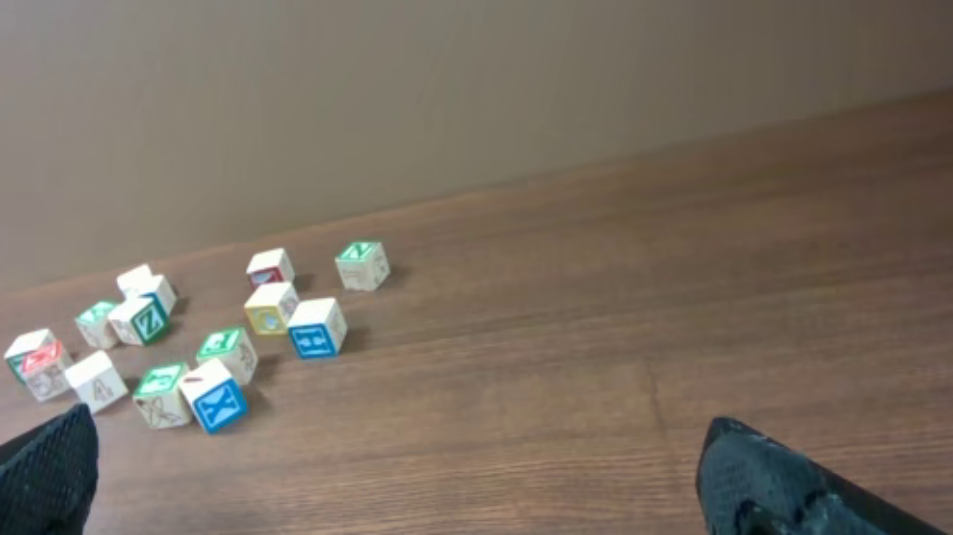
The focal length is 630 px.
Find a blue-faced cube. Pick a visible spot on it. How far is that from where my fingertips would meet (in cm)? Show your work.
Where the fingertips would meet: pixel (397, 446), depth: about 9.5 cm
Blue-faced cube: pixel (316, 324), depth: about 43.8 cm
Ahead = object depth - fingertip depth = 43.8 - 9.5 = 34.3 cm
Right of the fingertips: about -5.7 cm
Down from the fingertips: about 4.0 cm
Distance = sqrt(ahead^2 + right^2 + down^2) = sqrt(34.3^2 + (-5.7)^2 + 4.0^2) = 35.0 cm
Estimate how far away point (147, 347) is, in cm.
52.7
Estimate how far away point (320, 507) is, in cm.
32.7
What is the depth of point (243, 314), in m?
0.534
